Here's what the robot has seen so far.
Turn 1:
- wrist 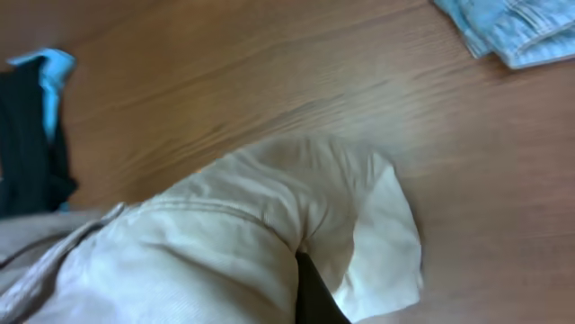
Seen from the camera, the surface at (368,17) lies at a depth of 0.41 m.
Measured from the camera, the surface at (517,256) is 0.35 m away.
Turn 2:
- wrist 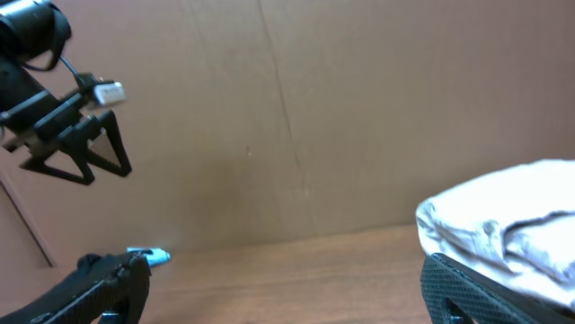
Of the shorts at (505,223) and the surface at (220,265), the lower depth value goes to the shorts at (505,223).
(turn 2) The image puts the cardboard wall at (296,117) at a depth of 0.60 m.
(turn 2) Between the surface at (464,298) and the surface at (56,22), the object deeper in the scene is the surface at (56,22).
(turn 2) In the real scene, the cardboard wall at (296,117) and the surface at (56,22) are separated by 0.40 m, point to point.
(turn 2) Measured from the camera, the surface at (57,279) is 0.80 m away.
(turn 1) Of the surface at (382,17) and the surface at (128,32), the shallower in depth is the surface at (382,17).
